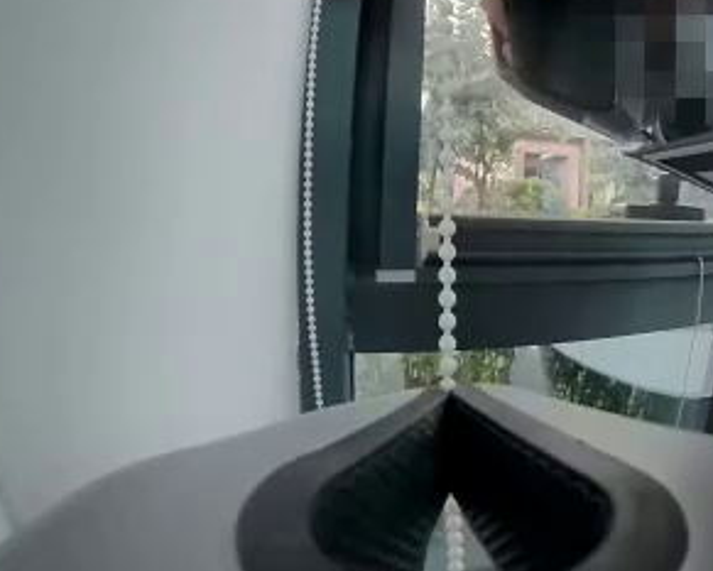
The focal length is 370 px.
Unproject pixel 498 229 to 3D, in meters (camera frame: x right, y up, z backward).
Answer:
(0.118, 0.045, -0.290)

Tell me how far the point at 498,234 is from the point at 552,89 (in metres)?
0.188

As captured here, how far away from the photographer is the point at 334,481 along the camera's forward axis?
7.0cm

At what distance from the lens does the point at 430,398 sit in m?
0.101

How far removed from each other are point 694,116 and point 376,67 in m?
0.243

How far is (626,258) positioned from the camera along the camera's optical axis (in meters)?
0.291

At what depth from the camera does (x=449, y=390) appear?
102mm

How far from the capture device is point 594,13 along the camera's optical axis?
3.64 inches

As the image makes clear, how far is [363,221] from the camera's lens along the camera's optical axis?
0.960ft

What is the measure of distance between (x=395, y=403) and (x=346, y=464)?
0.030 m

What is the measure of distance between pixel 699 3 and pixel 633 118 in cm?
4.9

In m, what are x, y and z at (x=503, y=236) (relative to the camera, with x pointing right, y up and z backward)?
(0.122, 0.039, -0.290)

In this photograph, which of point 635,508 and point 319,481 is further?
point 319,481

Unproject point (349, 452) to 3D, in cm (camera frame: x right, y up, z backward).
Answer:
(-0.2, -3.5, -7.9)

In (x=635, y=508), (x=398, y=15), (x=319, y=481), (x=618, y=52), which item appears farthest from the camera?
(x=398, y=15)

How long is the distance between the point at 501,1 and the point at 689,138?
0.084 metres

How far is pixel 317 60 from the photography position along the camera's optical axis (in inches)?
8.83

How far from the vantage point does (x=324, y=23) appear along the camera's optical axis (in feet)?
0.715

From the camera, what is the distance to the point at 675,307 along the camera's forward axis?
30.8cm

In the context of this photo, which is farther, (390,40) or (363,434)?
(390,40)

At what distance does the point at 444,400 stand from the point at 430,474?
0.069 feet

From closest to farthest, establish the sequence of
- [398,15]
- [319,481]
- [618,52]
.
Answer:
1. [319,481]
2. [618,52]
3. [398,15]

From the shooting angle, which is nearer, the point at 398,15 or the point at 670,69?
the point at 670,69
